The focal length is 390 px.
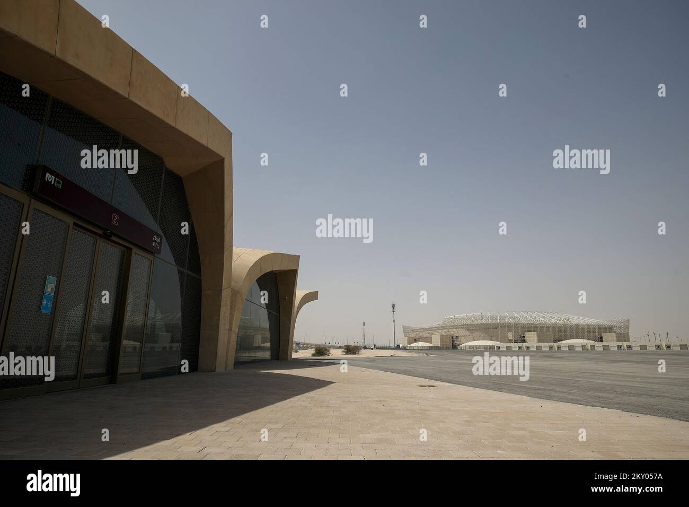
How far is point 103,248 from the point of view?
9711mm

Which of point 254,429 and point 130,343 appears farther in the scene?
point 130,343

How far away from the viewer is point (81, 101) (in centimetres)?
824

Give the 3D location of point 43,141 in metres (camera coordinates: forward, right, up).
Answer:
(7.75, -6.02, 2.23)

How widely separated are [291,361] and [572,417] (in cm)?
2246

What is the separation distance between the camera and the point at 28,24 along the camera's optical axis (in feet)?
19.5

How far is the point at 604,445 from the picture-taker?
5000 mm

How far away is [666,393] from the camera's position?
11.0 metres

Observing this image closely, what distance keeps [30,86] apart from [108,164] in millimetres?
2513

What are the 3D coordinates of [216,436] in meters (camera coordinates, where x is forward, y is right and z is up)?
(5.06, -1.67, -2.38)

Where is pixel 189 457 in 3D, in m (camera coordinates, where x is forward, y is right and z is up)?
(4.05, -1.62, -2.13)

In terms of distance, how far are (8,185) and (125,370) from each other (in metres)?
5.82

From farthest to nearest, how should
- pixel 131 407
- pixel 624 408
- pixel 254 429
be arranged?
pixel 624 408 → pixel 131 407 → pixel 254 429

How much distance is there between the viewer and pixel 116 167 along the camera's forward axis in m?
10.1

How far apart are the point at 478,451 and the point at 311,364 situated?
21396mm

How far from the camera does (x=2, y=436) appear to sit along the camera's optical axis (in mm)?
4609

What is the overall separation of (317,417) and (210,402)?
2526 millimetres

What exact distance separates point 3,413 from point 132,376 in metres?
5.21

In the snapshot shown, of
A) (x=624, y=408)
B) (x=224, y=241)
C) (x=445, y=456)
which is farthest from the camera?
(x=224, y=241)

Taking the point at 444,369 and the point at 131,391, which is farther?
the point at 444,369

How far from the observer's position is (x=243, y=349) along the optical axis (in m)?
20.6

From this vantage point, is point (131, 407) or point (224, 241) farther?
point (224, 241)

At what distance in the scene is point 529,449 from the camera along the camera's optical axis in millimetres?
4727
